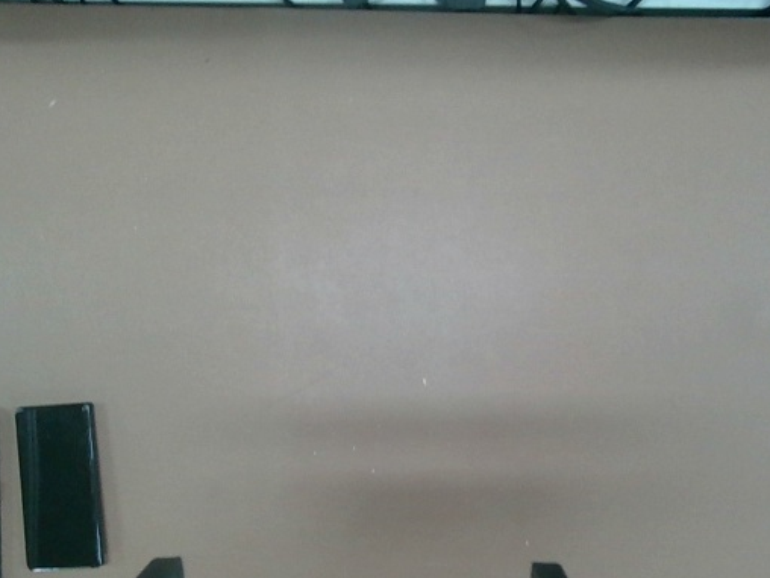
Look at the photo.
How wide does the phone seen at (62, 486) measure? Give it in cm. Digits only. 7.5
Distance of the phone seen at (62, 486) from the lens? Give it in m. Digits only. 0.554
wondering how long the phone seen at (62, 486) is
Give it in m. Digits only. 0.156
